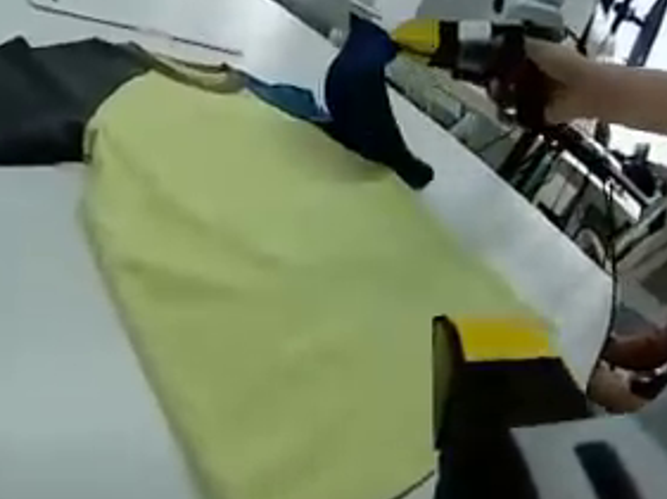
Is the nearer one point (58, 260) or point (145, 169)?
point (58, 260)

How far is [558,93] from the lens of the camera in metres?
0.438

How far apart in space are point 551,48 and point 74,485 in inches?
18.93

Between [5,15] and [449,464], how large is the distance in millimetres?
461

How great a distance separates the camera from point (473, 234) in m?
0.547

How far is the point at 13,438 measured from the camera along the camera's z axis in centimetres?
13.4

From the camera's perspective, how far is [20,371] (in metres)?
0.153

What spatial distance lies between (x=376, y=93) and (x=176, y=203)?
0.840 feet

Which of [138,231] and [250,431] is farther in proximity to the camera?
[138,231]

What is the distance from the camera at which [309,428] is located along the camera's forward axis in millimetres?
218

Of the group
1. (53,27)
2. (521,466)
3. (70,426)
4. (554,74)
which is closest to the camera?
(521,466)

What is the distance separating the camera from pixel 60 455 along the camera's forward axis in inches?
5.61

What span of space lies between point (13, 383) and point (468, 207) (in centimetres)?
54.5

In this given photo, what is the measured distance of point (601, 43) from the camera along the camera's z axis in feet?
3.087

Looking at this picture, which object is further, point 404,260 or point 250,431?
point 404,260

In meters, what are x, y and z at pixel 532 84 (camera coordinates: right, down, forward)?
(0.199, -0.141, 0.439)

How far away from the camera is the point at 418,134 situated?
0.773m

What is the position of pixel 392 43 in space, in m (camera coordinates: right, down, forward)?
(0.061, -0.183, 0.434)

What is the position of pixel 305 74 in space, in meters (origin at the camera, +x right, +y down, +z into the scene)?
(-0.037, -0.248, 0.689)

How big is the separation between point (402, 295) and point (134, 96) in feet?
0.813

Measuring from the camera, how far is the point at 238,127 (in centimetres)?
40.8

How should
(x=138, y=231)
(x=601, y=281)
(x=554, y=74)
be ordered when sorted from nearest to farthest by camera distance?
(x=138, y=231)
(x=554, y=74)
(x=601, y=281)

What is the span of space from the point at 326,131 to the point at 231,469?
393 mm
